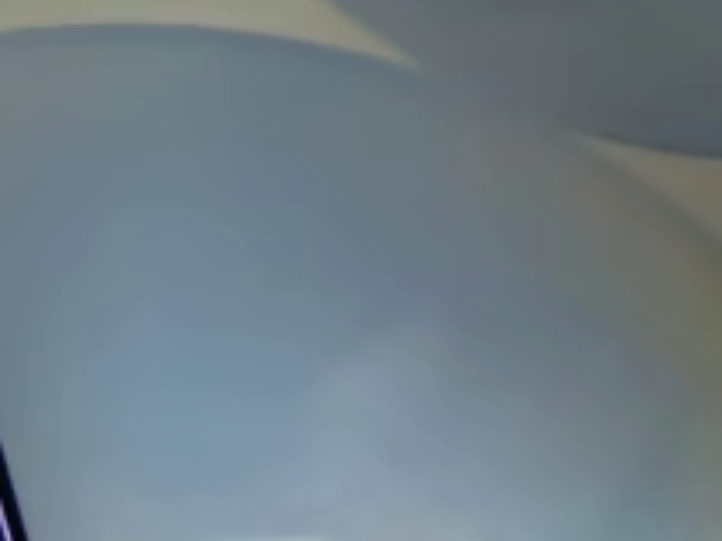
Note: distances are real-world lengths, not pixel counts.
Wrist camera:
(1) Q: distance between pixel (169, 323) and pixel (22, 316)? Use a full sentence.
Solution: The direct distance between pixel (169, 323) and pixel (22, 316) works out to 0.9 cm.
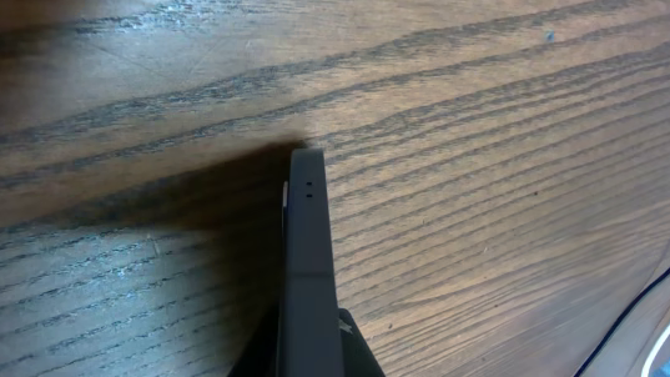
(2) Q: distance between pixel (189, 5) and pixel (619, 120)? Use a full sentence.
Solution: The direct distance between pixel (189, 5) and pixel (619, 120) works out to 19.7 cm.
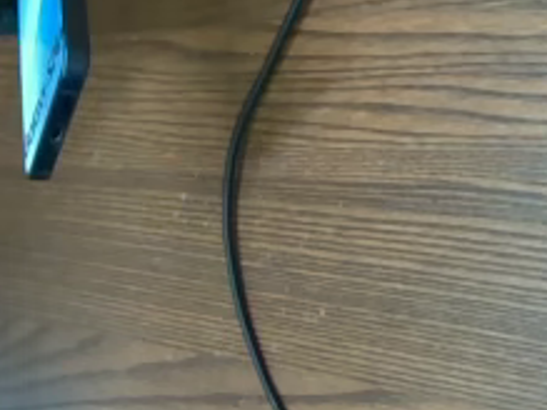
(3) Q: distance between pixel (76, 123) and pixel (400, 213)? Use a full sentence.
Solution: The direct distance between pixel (76, 123) and pixel (400, 213) works out to 20.9 cm.
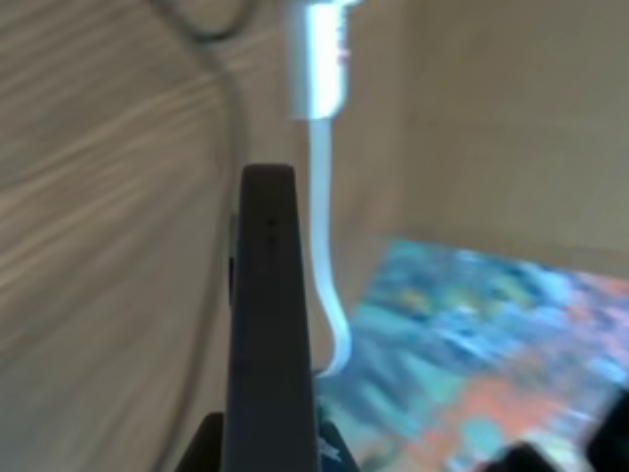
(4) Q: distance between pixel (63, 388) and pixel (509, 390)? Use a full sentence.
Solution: The direct distance between pixel (63, 388) and pixel (509, 390) works out to 96.4 cm.
